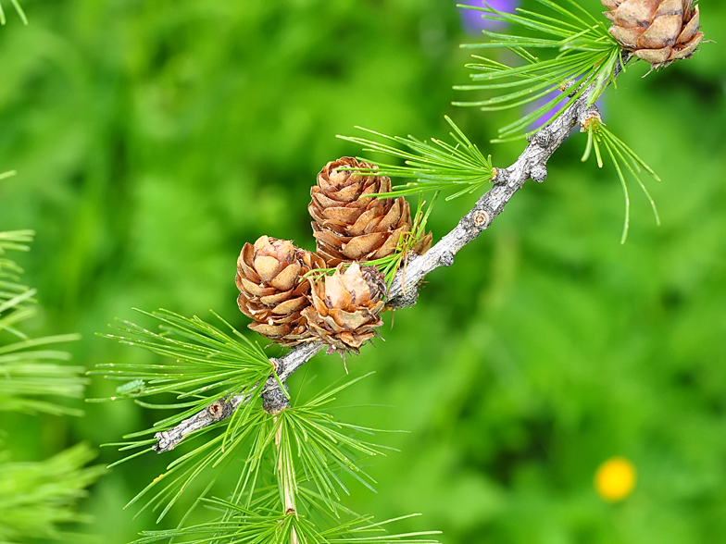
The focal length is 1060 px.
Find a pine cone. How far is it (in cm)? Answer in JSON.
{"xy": [356, 216], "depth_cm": 22.3}
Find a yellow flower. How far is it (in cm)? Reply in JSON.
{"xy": [615, 479], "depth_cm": 64.7}
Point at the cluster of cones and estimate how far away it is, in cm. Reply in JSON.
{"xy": [338, 248], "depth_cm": 22.6}
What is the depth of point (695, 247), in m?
0.659
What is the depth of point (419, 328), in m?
0.702
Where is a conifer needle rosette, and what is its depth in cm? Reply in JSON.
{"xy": [429, 163], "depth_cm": 22.2}
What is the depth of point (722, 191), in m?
0.703
